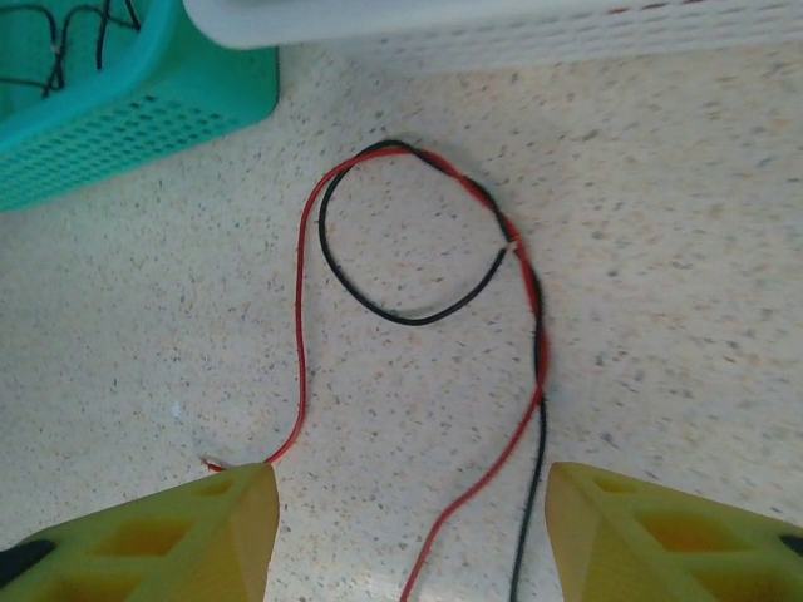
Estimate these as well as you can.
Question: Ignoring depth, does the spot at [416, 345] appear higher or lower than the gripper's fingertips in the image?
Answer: higher

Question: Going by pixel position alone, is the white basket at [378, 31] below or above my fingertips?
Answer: above

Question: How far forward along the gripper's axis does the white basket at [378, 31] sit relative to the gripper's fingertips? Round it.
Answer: 4in

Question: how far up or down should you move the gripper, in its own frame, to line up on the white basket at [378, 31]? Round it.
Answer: 3in up

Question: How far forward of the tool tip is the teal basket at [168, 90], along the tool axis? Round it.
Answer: 7in

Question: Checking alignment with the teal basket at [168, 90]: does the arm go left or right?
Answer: left

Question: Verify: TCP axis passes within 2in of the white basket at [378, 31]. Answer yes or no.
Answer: no

